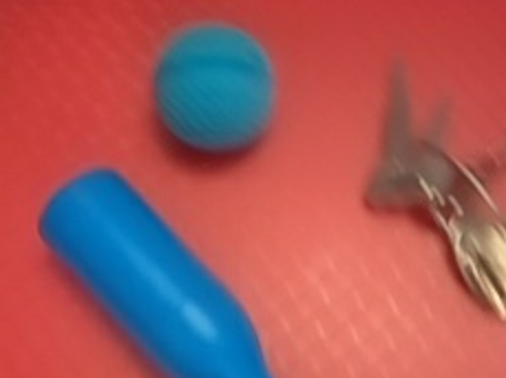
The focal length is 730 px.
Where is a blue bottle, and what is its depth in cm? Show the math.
Pixel: (155, 288)
Endpoints: (150, 354), (225, 285)
Span in pixels = √((225 - 150)² + (354 - 285)²) = 102 px
Physical span ≈ 3.0 cm
Depth = focal length × physical span / span in pixels = 730 × 3.0 / 102 = 21.5 cm
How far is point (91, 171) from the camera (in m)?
0.227
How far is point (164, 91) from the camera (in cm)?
22.6
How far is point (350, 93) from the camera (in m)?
0.258
